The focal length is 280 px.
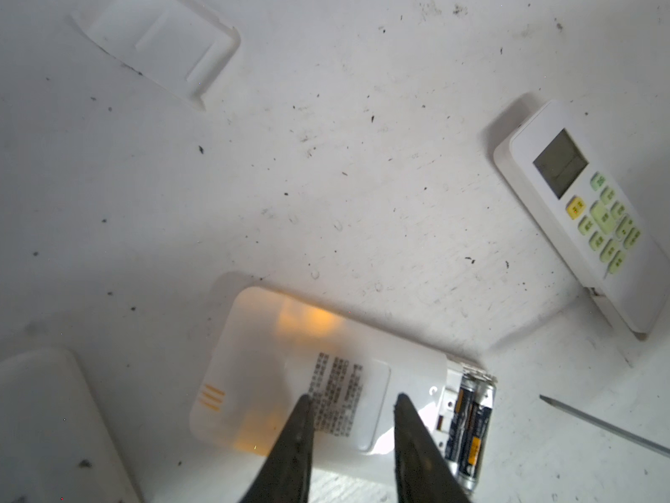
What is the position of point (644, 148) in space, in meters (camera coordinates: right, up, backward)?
(0.227, 0.071, -0.193)

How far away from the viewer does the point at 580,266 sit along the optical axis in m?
0.15

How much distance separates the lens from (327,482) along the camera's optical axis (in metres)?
0.12

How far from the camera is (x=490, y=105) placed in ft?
0.54

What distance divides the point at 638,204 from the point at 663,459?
151mm

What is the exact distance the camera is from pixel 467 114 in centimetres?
16.1

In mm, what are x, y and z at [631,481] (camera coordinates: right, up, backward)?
(172, -125, -157)

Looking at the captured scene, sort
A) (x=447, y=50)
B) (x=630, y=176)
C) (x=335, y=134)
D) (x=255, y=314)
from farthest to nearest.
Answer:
(x=630, y=176) → (x=447, y=50) → (x=335, y=134) → (x=255, y=314)

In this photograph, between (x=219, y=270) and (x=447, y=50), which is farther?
(x=447, y=50)

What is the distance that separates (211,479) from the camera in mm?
115

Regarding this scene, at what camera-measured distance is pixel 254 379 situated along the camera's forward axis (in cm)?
10.8

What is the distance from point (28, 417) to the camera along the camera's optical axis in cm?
9.4

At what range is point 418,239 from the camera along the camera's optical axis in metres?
0.14

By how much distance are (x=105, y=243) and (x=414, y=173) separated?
140 mm

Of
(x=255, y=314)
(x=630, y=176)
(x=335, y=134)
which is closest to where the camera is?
(x=255, y=314)

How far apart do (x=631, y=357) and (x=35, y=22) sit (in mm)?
343

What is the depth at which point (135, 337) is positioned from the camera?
115 millimetres

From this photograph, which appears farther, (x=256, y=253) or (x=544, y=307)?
(x=544, y=307)

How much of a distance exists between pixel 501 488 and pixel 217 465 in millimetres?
136

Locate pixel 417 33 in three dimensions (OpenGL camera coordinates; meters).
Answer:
(0.048, 0.119, -0.160)

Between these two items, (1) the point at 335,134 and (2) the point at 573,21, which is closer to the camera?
(1) the point at 335,134

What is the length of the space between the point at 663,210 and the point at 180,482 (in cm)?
32.5

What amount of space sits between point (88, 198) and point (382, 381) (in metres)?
0.14
